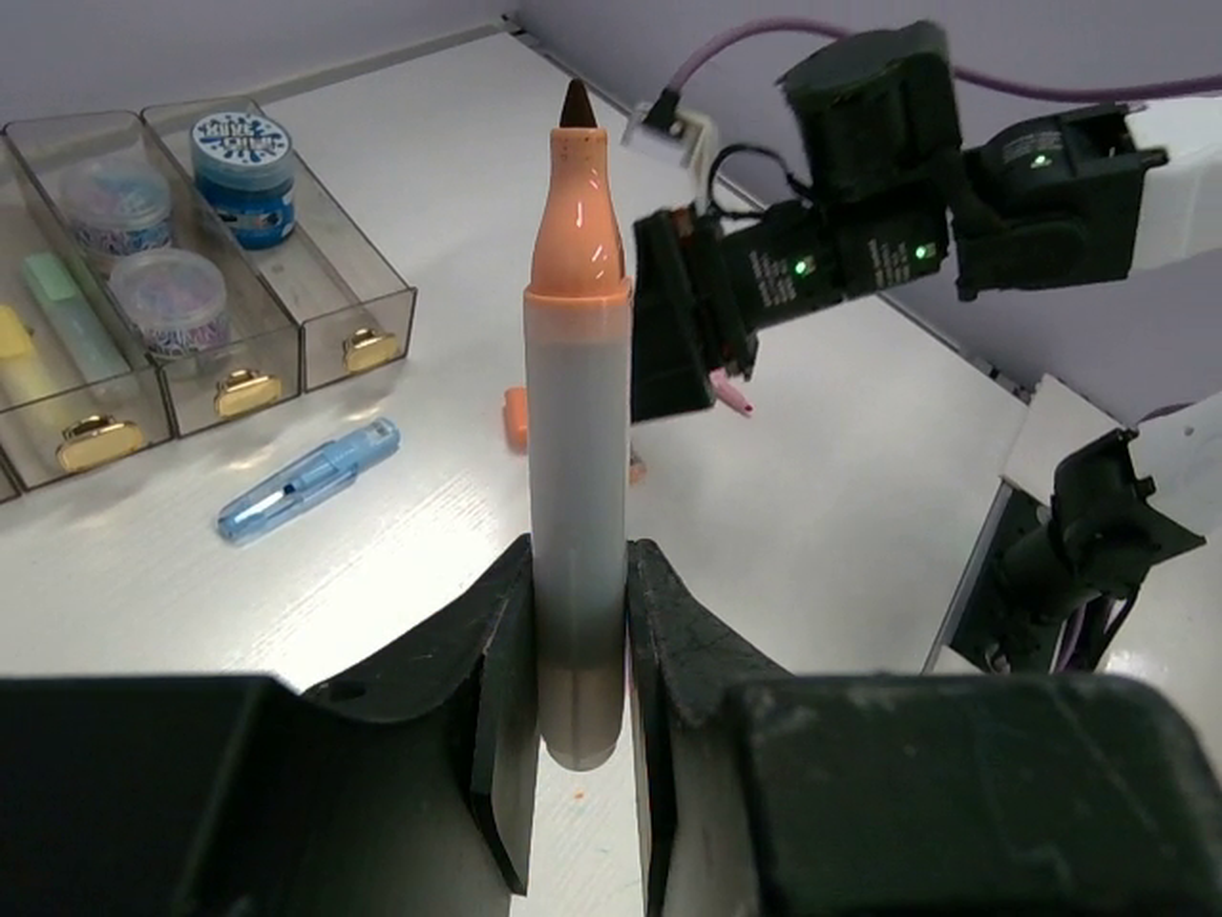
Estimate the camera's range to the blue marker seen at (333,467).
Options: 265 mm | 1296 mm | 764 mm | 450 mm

450 mm

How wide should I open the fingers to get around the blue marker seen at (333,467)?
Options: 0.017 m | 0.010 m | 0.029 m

0.029 m

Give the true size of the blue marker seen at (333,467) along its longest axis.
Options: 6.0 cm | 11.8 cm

11.8 cm

